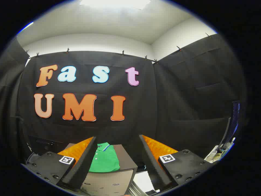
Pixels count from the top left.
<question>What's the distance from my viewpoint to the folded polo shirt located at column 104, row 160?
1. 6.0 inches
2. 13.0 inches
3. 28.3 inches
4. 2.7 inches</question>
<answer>2</answer>
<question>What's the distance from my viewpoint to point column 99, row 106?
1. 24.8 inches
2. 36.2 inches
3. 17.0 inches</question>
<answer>2</answer>
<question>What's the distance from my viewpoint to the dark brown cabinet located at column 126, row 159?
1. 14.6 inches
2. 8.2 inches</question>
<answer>1</answer>
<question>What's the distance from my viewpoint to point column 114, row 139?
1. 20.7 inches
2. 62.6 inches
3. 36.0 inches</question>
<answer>3</answer>
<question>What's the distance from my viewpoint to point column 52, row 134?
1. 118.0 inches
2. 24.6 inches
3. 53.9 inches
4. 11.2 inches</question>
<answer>2</answer>
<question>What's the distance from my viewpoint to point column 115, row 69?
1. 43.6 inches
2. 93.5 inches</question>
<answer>1</answer>
